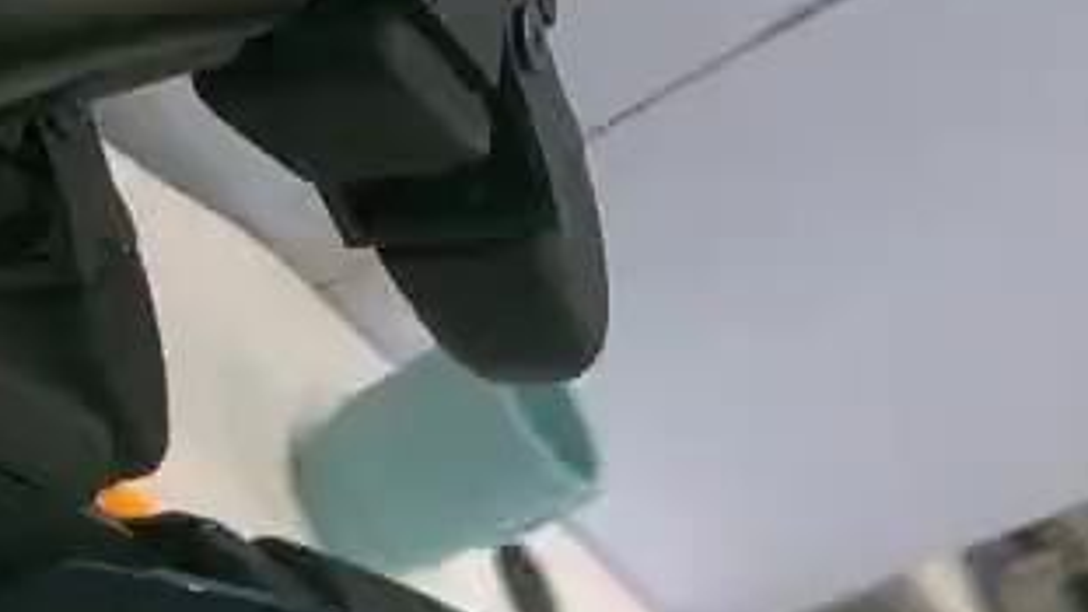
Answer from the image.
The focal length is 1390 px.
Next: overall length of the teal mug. 125 mm
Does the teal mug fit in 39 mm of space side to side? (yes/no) No
